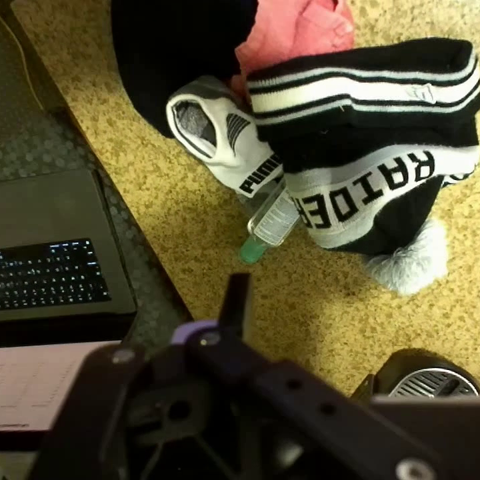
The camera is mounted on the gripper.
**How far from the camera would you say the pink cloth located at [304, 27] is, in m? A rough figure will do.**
About 0.40 m from the camera.

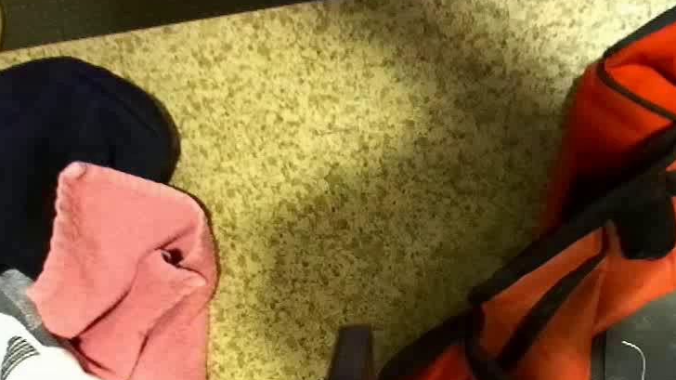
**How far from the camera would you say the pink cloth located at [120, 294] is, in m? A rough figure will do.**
About 0.47 m from the camera.

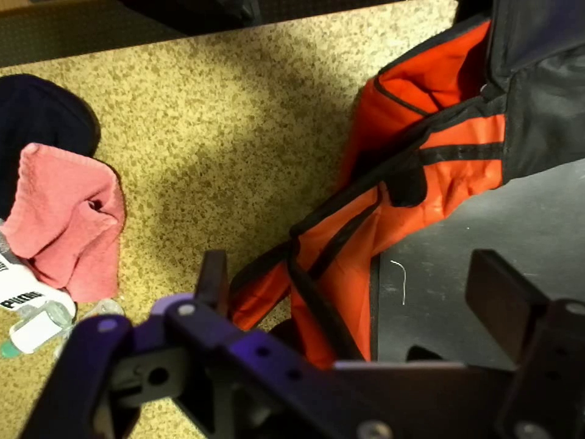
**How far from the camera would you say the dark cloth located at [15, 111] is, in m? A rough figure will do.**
About 0.44 m from the camera.

